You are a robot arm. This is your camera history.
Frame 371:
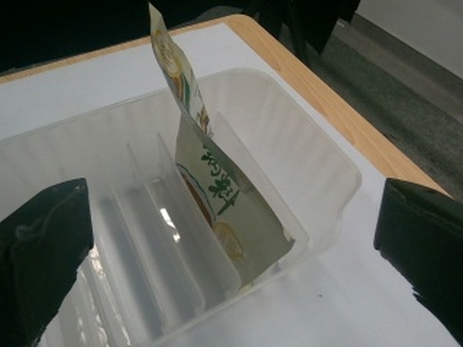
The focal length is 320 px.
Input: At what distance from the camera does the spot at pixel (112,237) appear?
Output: Approx. 24.9 cm.
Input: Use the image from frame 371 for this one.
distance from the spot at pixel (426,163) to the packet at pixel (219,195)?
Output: Approx. 126.6 cm.
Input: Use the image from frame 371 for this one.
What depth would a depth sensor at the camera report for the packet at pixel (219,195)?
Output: Approx. 19.9 cm.
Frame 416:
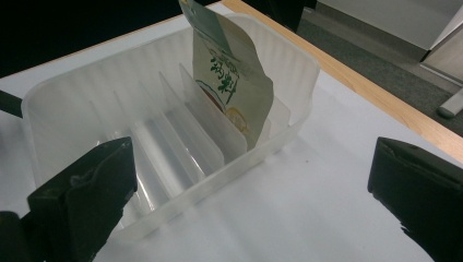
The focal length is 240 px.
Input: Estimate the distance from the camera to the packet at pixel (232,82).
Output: Approx. 20.7 cm.
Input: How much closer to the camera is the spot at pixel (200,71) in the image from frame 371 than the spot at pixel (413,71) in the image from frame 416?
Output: 93.6 cm.
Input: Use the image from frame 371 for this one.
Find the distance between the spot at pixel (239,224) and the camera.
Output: Approx. 18.4 cm.
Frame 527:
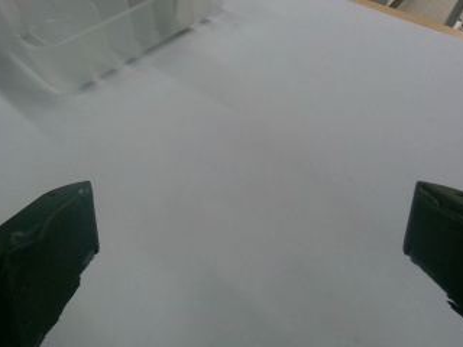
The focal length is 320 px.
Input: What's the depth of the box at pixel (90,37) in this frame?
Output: Approx. 24.7 cm.
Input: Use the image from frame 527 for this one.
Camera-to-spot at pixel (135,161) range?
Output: Approx. 23.2 cm.
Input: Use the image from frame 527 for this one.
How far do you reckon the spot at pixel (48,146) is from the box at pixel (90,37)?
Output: Approx. 9.4 cm.
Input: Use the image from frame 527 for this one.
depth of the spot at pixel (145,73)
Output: Approx. 29.3 cm.
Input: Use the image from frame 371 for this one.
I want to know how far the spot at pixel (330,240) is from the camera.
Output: Approx. 21.4 cm.
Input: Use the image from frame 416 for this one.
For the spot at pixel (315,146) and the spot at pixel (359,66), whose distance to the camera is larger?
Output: The spot at pixel (359,66).
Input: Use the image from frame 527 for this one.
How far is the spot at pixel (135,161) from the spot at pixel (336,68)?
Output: Approx. 20.4 cm.
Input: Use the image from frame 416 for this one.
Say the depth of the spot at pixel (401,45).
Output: Approx. 139.8 cm.
